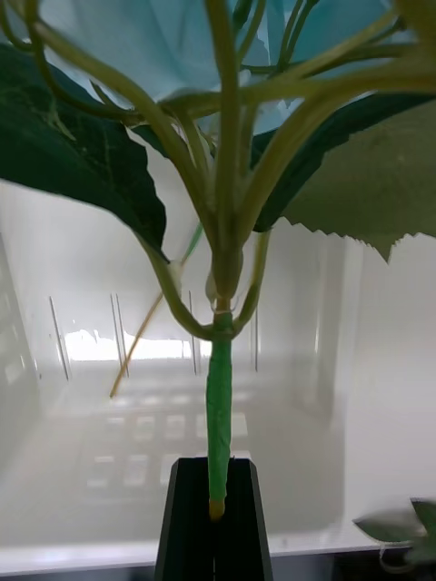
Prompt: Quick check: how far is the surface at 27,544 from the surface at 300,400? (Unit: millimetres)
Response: Just about 215 millimetres.

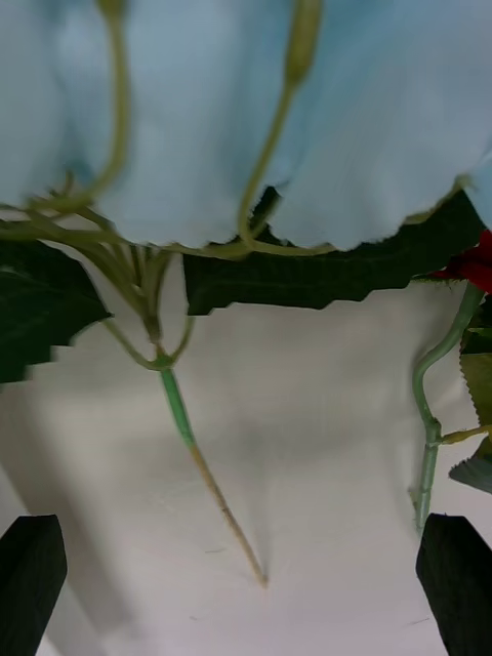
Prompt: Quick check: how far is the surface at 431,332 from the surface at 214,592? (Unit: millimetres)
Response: Just about 177 millimetres.

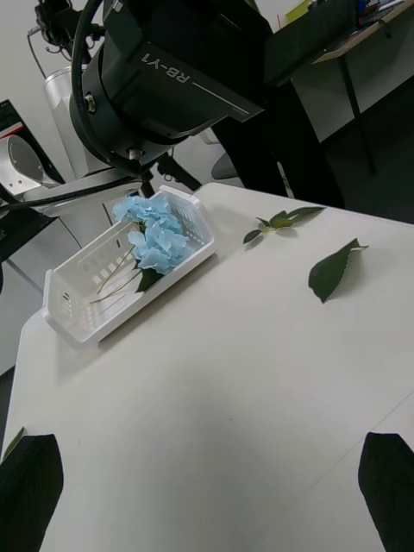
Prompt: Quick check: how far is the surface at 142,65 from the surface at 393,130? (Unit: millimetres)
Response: Just about 2605 millimetres.

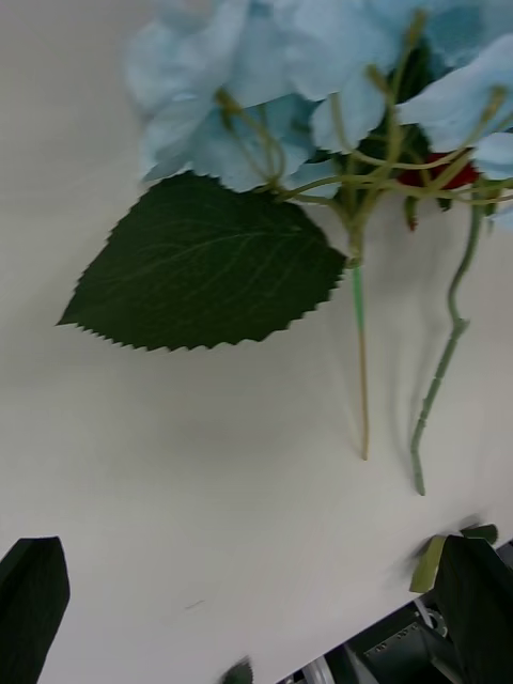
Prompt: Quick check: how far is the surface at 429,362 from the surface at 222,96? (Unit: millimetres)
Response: Just about 229 millimetres.

